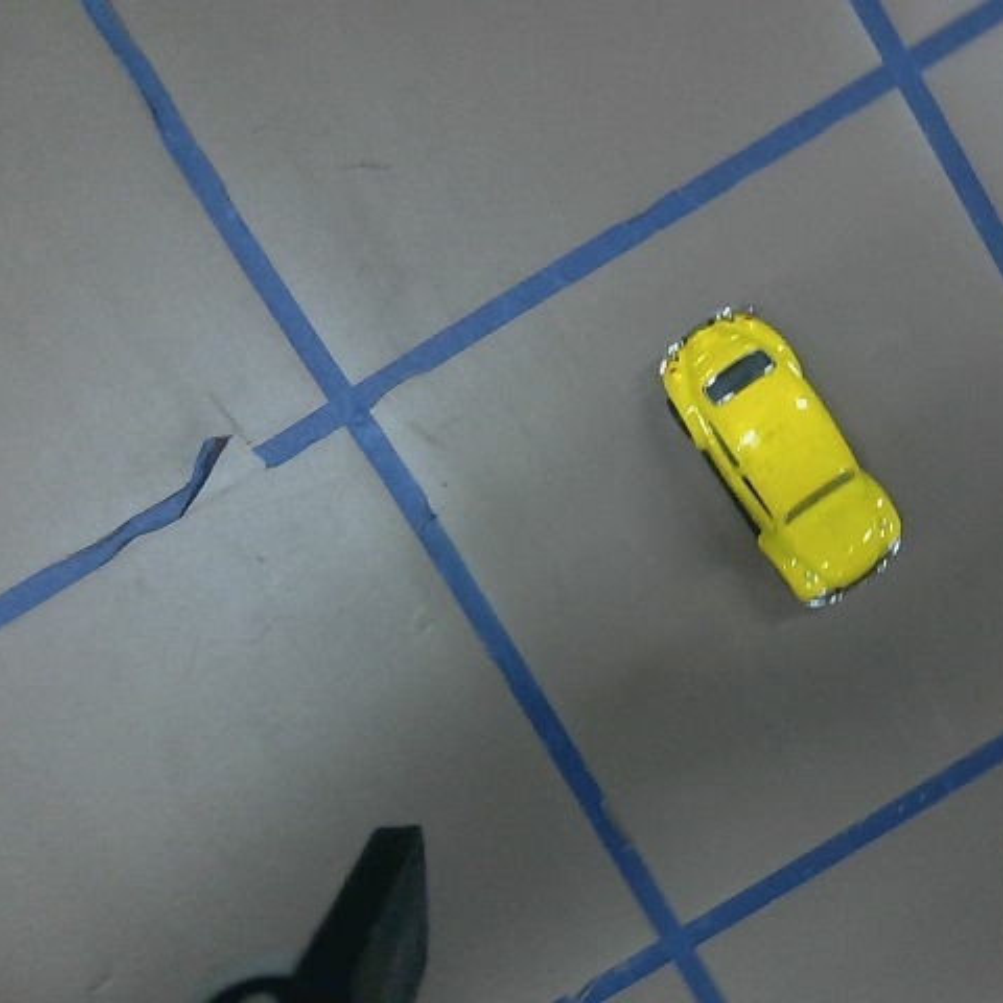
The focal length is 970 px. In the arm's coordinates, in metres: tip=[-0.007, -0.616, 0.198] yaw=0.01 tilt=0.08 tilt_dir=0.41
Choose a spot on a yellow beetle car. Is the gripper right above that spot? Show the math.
Yellow beetle car: at (824, 521)
Spot straight below the gripper: (628, 618)
Gap right in the picture ≈ 0.065 m
Gap up in the picture ≈ 0.039 m
Picture right, in the arm's axes = (cos(yaw), sin(yaw)) = (cos(0.01), sin(0.01)) = (1.000, 0.010)
Picture up, in the arm's axes = (-sin(yaw), cos(yaw)) = (-0.010, 1.000)
Move = gap right × picture right + gap up × picture up = 0.065 × (1.000, 0.010) + 0.039 × (-0.010, 1.000) = (0.065, 0.040) m
Target = tip + move = (-0.007, -0.616) + (0.065, 0.040) = (0.058, -0.576) m
Length of the move = √(0.065² + 0.040²) = 0.076 m
Lined up (within 0.02 m)? 0.076 ≥ 0.02, so no
